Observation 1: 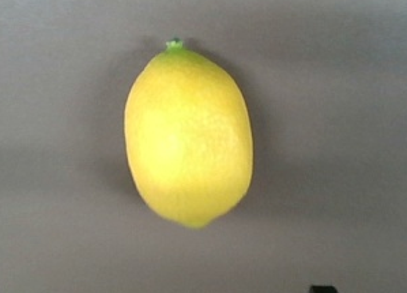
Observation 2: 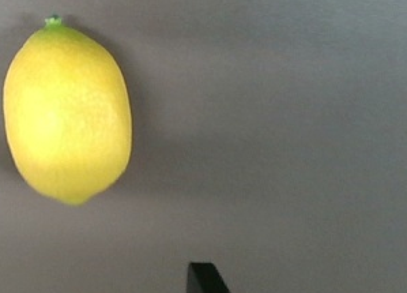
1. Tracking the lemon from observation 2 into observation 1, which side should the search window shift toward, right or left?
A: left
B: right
B
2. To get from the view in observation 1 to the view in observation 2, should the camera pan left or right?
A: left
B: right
B
